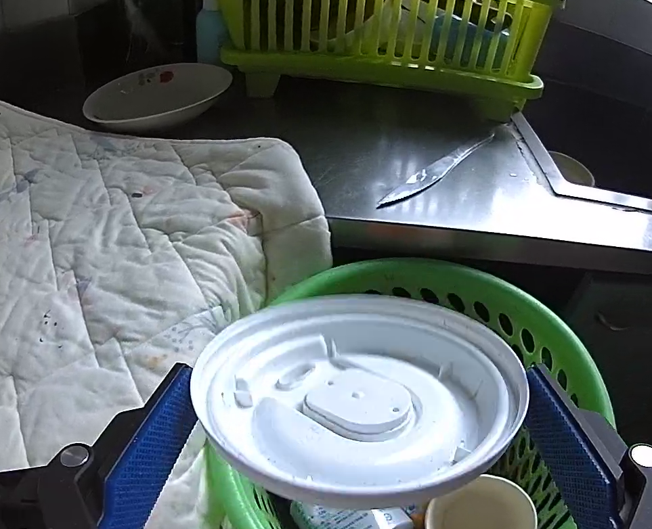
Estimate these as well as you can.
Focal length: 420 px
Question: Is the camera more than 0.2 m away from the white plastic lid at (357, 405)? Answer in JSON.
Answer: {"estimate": false}

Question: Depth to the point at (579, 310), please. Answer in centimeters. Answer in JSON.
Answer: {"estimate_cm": 37.6}

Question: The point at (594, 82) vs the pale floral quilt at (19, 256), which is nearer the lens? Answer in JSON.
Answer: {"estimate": "pale floral quilt at (19, 256)"}

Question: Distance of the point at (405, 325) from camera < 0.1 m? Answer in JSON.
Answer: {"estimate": false}

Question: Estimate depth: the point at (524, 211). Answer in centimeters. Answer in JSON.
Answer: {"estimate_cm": 34.1}

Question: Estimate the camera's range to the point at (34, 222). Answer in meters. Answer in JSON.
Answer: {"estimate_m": 0.290}

